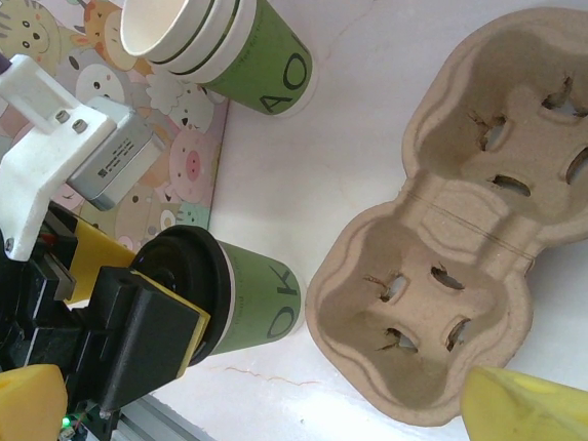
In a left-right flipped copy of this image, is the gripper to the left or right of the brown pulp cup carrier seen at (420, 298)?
Right.
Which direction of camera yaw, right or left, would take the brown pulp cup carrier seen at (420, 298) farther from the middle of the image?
Left.
